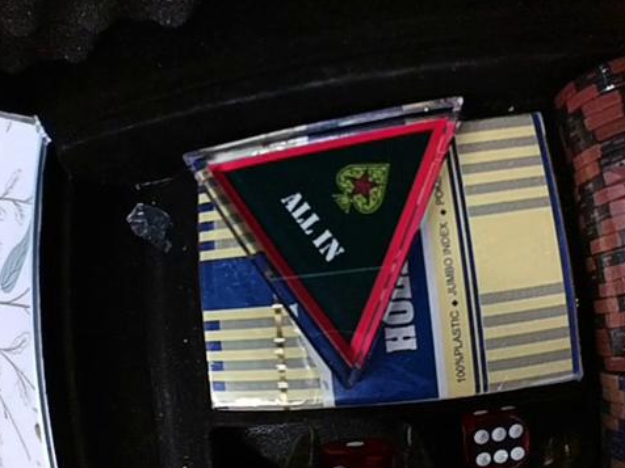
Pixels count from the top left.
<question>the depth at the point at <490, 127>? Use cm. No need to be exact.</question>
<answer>10</answer>
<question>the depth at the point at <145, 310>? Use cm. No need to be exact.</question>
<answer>14</answer>
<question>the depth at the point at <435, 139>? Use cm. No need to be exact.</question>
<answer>10</answer>
